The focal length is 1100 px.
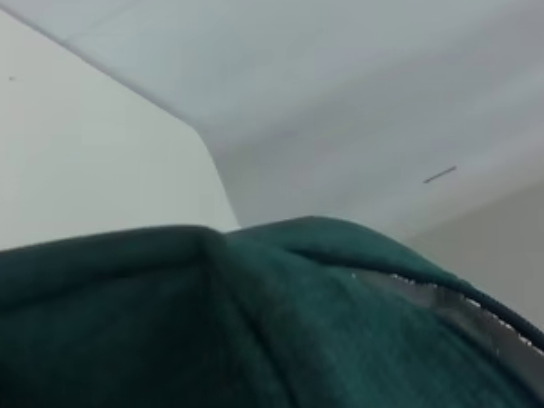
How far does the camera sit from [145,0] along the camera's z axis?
2.061 ft

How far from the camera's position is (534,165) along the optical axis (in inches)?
57.22

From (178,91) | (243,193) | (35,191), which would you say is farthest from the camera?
(243,193)

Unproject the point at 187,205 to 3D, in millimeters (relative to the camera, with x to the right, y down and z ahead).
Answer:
(-57, 1, 750)

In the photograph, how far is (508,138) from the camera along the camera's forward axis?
49.61 inches

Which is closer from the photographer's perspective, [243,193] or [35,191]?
[35,191]

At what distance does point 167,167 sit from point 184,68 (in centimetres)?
6.8

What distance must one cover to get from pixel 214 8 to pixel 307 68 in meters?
0.164

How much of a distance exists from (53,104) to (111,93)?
0.359ft

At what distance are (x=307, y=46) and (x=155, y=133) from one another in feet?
0.407

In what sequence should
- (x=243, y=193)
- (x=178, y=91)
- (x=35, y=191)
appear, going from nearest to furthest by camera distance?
(x=35, y=191)
(x=178, y=91)
(x=243, y=193)

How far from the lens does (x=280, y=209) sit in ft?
3.815

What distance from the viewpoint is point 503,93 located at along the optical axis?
3.541ft

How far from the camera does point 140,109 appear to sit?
74.1cm

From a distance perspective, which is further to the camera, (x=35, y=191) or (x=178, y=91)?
(x=178, y=91)

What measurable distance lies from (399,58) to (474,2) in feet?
0.246

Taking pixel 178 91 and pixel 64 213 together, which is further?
pixel 178 91

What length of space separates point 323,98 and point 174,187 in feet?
0.657

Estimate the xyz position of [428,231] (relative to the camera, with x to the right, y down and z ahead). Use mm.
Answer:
(220, 39, 1581)

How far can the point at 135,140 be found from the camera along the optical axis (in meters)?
0.704

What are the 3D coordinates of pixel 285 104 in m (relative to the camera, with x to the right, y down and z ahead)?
(0.010, -0.078, 0.875)

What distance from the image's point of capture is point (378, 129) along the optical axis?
1.031 meters

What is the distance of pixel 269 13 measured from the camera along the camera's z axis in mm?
708
